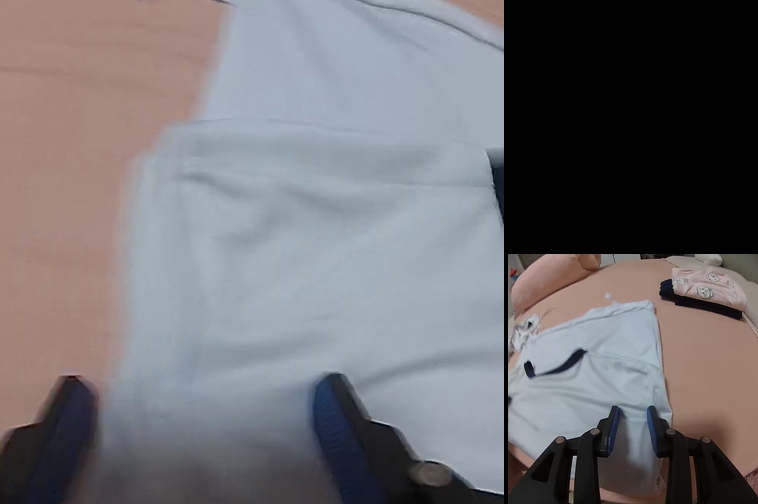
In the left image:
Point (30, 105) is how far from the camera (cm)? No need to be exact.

The depth is 18 cm.

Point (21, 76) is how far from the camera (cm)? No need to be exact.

The depth is 18 cm.

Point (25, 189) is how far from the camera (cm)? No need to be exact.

The depth is 17 cm.

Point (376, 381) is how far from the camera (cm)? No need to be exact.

The depth is 15 cm.

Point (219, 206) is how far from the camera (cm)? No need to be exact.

The depth is 16 cm.

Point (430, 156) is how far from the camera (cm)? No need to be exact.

The depth is 18 cm.

